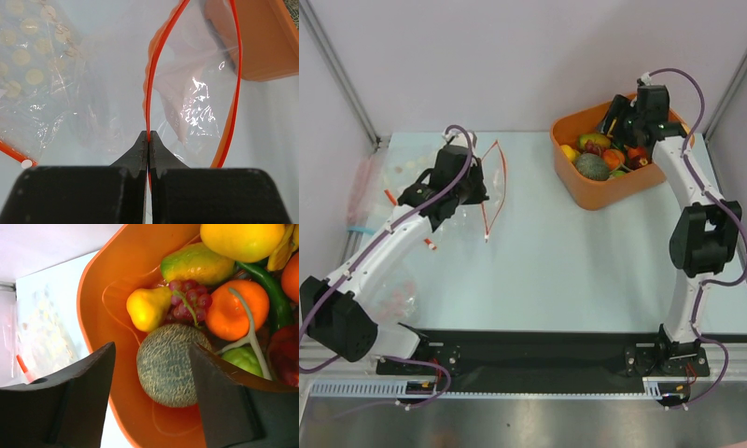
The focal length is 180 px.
Given the surface at (29,44) and the surface at (199,24), the farther one from the lens is the surface at (199,24).
Subtracting the depth of the surface at (151,153) from that of the surface at (41,99) gives 0.22 m.
Along the camera's viewing axis, the surface at (230,64) is 0.42 m out.
Taking depth into account, the surface at (161,11) and the surface at (151,153) are 0.37 m apart.
The segment joining the surface at (230,64) and the surface at (11,185) has a length of 0.49 m.
Measured from the camera, the surface at (11,185) is 0.30 m away.
